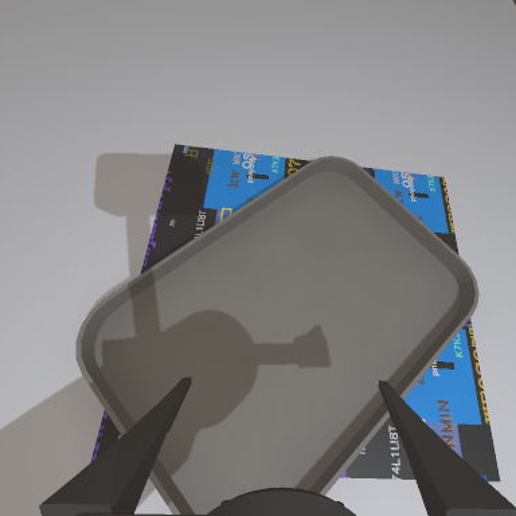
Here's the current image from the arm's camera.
Please report the left/right offset of the point at column 411, row 203 from the gripper. Answer in centimetres. Positive means right.
+14

The point at column 16, row 230 right of the gripper? (yes/no)
No.

Which direction, left or right, aligns the end effector with the point at column 156, row 242?
left

Estimate the distance from the fingertips to the tray at column 278, row 335. Answer in centimetres.
10

How far is the point at column 16, row 230 from the tool's pointing line, up or down, in the wrist camera image (centimetres)? Use signs: + is down.
-6

